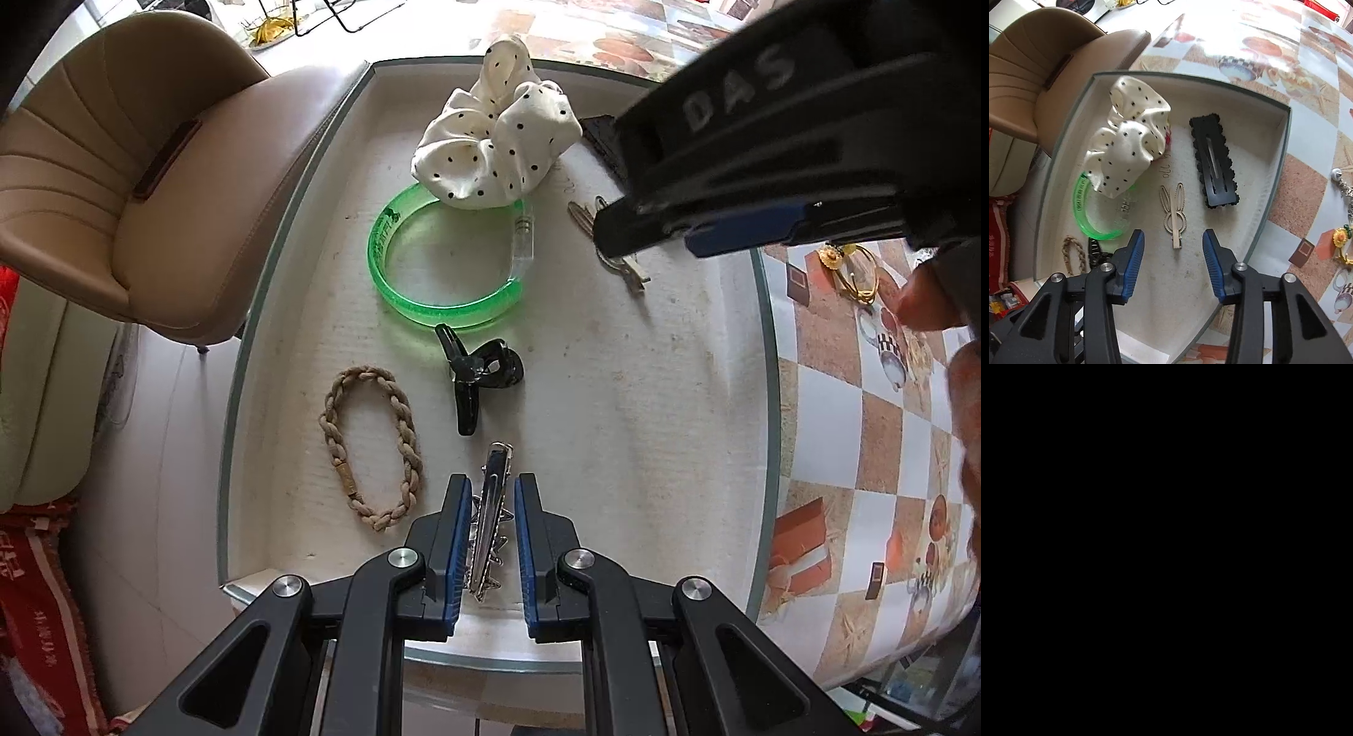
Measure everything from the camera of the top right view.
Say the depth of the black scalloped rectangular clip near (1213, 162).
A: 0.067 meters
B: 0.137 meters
B
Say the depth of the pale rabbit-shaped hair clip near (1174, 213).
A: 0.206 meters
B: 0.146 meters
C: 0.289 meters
B
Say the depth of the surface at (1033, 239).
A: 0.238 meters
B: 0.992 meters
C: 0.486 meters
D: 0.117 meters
B
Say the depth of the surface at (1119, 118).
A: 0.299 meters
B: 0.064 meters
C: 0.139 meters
C
